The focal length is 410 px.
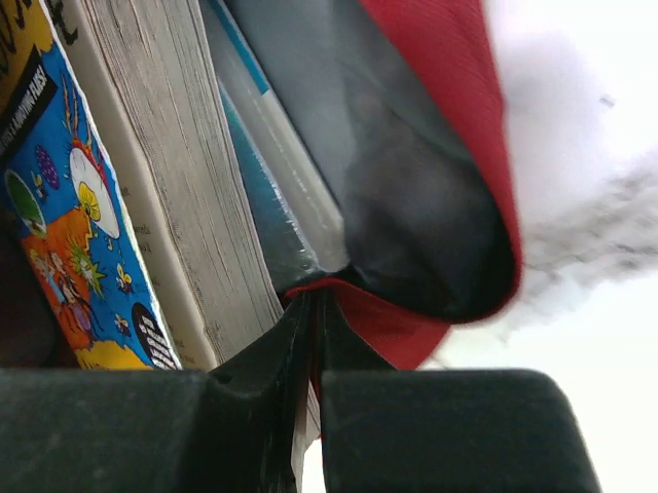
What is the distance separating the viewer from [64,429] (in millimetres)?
31

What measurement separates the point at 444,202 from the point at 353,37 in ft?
0.207

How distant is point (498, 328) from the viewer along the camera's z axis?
0.145 meters

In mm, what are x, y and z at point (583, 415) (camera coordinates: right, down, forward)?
(89, 59, 141)

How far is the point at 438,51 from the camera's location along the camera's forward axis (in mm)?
118

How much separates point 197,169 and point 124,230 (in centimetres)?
3.2

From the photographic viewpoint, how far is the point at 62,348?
0.788 ft

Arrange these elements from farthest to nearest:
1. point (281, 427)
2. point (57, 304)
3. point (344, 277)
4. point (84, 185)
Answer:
point (57, 304) > point (344, 277) > point (84, 185) > point (281, 427)

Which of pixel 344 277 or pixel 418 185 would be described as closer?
pixel 418 185

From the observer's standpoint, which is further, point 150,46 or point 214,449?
point 150,46

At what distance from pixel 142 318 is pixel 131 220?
4.3 cm

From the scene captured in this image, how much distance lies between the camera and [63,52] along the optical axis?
0.366ft

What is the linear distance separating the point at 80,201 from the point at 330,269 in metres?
0.095

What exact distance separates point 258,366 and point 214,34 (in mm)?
121

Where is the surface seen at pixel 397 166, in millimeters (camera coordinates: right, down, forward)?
(23, -29, 143)

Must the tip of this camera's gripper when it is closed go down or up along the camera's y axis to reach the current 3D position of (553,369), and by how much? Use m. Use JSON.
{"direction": "down", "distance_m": 0.023}

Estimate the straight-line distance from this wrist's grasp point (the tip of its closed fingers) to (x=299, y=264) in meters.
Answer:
0.019

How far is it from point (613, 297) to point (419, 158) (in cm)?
7.3

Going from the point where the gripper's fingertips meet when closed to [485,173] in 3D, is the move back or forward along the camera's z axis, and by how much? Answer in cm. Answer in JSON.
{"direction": "back", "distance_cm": 2.5}

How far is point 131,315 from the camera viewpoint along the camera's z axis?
0.155 metres

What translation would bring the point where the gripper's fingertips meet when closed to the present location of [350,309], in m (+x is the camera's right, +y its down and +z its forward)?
(0.013, 0.004, 0.011)

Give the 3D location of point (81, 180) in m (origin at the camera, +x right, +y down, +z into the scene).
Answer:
(-0.085, -0.023, 0.135)

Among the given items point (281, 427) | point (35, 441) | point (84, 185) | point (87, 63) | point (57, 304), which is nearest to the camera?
point (35, 441)

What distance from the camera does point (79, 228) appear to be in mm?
155

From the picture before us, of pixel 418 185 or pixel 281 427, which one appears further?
pixel 418 185

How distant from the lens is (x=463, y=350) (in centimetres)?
15.7

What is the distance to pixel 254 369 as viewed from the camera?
8.0 centimetres
